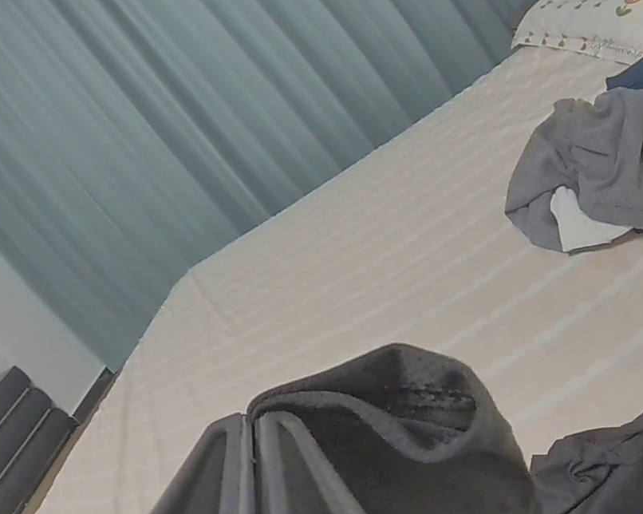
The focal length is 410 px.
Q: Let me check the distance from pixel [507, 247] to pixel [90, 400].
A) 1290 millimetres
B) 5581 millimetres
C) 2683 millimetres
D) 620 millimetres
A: C) 2683 millimetres
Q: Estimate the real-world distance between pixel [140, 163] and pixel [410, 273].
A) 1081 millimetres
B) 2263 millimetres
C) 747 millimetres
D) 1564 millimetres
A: D) 1564 millimetres
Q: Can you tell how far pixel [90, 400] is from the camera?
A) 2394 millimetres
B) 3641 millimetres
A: A) 2394 millimetres
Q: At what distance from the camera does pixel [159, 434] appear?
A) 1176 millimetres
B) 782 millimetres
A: B) 782 millimetres
